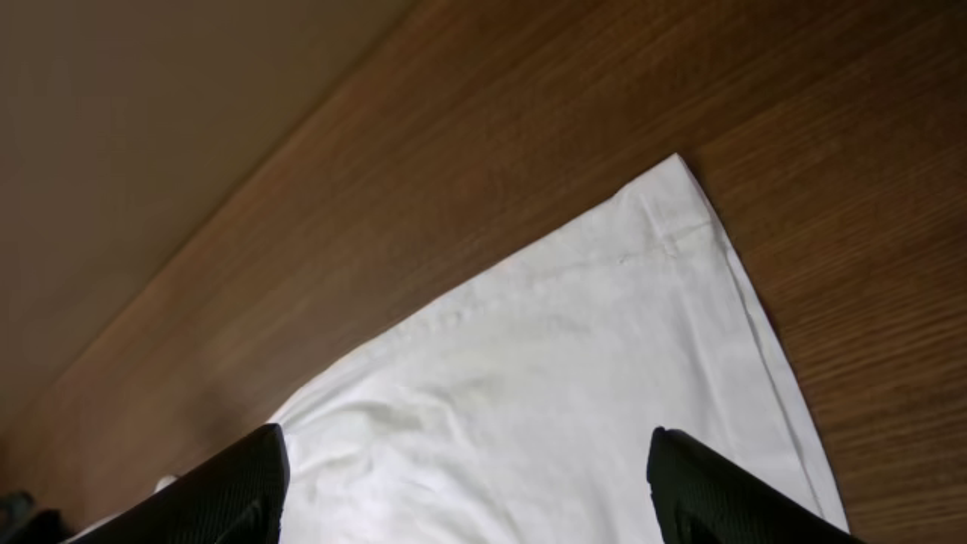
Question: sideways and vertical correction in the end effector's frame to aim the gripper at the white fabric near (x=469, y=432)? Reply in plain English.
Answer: In the gripper's frame, pointing the fingers straight at the white fabric near (x=469, y=432) calls for a shift of 0.007 m to the left and 0.144 m down.

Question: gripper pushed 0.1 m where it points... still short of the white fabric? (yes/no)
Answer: yes

